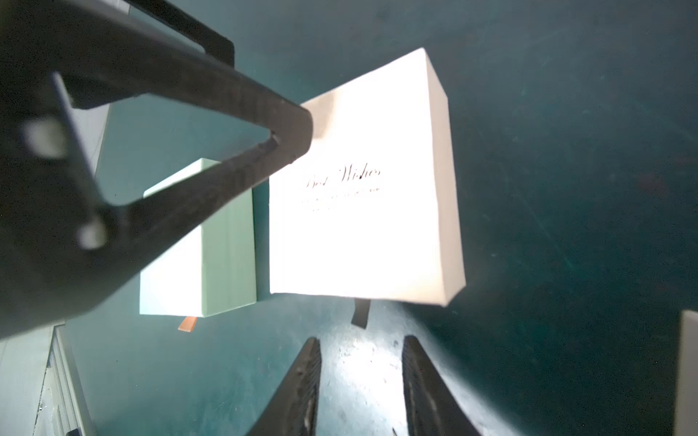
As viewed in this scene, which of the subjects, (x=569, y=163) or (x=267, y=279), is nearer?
(x=569, y=163)

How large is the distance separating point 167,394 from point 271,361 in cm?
15.1

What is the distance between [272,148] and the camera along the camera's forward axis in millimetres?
84

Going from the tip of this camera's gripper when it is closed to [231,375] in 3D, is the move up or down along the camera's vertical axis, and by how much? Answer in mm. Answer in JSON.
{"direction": "down", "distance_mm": 62}

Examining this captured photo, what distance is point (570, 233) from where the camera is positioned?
0.297ft

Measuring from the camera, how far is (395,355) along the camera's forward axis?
0.395 ft

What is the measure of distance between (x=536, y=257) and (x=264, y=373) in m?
0.171

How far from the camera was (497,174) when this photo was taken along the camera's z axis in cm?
10.5

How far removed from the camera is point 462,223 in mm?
110

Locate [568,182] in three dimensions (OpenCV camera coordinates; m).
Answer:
(0.082, -0.011, 0.092)

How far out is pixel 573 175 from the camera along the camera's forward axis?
0.092 m

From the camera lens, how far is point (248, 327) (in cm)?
17.8

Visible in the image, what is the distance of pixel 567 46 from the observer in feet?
0.316

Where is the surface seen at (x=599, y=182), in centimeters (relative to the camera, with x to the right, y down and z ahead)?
(8.9, -1.1, 8.8)

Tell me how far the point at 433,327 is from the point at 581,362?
50 mm

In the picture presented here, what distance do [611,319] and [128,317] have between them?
422 millimetres

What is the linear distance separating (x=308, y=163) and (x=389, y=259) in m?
0.054

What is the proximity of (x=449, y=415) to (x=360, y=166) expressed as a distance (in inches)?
3.00

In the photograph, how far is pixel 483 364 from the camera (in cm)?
10.1

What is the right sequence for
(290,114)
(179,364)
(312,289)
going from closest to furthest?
(290,114) → (312,289) → (179,364)

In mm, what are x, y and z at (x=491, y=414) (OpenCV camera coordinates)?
(56, 74, 98)

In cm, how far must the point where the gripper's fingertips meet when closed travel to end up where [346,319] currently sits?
4.2

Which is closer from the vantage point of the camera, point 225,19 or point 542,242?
point 542,242

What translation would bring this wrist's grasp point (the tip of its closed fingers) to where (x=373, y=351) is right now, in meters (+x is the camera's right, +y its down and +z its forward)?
(0.011, 0.015, 0.032)

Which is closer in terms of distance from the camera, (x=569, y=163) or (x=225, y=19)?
(x=569, y=163)

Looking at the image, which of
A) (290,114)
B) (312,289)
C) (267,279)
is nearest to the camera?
(290,114)

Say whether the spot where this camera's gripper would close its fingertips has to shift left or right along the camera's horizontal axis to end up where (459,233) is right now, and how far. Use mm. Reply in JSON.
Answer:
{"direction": "right", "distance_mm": 46}
